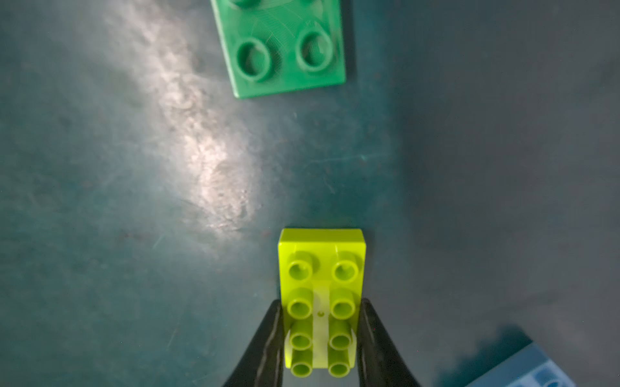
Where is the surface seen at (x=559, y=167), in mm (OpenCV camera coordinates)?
(105, -10, 91)

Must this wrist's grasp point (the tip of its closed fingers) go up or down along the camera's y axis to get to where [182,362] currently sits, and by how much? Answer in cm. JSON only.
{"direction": "down", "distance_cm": 3.5}

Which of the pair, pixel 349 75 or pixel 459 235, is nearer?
pixel 349 75

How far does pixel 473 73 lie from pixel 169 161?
0.378ft

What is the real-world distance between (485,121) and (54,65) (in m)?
0.15

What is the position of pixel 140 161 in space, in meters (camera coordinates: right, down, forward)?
(-0.064, -0.011, 0.082)

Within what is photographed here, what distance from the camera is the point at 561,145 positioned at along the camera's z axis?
88 millimetres

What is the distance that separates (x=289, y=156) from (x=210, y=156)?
0.098ft

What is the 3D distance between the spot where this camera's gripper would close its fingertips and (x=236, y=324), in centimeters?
4.3

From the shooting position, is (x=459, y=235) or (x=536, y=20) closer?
(x=536, y=20)

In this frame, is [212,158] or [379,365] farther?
[212,158]

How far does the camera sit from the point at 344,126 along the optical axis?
80 millimetres

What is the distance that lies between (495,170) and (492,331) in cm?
9.2

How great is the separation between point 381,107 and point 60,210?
0.427ft

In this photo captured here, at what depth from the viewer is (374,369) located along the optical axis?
0.06 metres

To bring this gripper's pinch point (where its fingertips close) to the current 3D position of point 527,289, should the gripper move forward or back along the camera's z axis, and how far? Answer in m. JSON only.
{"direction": "forward", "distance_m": 0.019}

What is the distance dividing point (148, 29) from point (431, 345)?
185mm

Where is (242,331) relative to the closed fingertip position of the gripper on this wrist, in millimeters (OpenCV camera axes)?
(-36, 16, 17)

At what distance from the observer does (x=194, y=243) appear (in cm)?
9.4

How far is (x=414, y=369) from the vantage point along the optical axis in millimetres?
129

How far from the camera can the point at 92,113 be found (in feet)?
0.25

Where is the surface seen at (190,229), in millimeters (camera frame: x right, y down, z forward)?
(-51, 15, 92)

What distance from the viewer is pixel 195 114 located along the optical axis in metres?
0.08

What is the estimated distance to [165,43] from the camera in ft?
0.23

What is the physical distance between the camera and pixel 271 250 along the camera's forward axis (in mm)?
97
